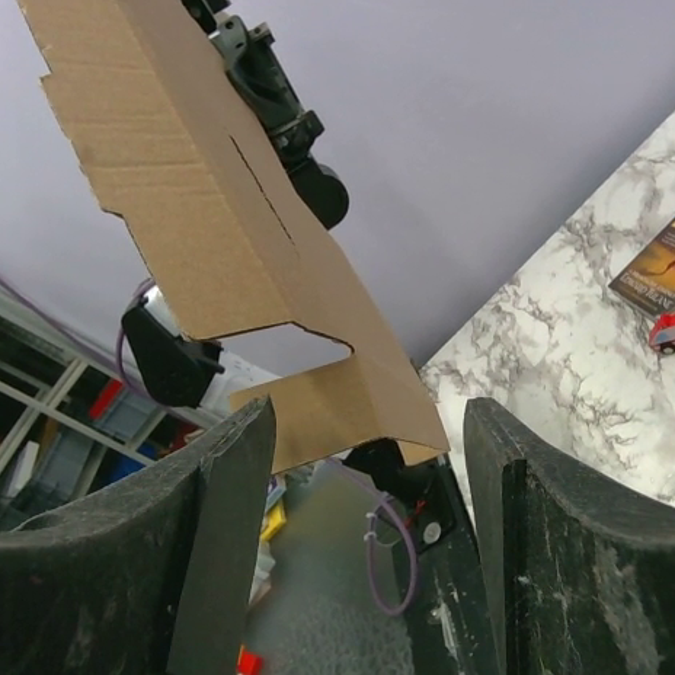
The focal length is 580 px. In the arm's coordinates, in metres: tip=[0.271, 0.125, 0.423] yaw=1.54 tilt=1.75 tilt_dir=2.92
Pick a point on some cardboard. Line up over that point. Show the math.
Cardboard: at (178, 157)
Where the gripper would land: (369, 404)
Offset right in the picture ~ 0.002 m
Offset up in the picture ~ 0.040 m
Picture right, in the arm's axes = (cos(yaw), sin(yaw)) = (cos(1.54), sin(1.54)) = (0.031, 1.000)
Picture up, in the arm's axes = (-sin(yaw), cos(yaw)) = (-1.000, 0.031)
Move = offset right * picture right + offset up * picture up = 0.002 * (0.031, 1.000) + 0.040 * (-1.000, 0.031) = (-0.040, 0.003) m
Goal = tip + move = (0.271, 0.125) + (-0.040, 0.003) = (0.231, 0.128) m
Distance to move = sqrt((-0.040)**2 + 0.003**2) = 0.040 m
Already lined up (within 0.02 m)? 0.040 >= 0.02, so no
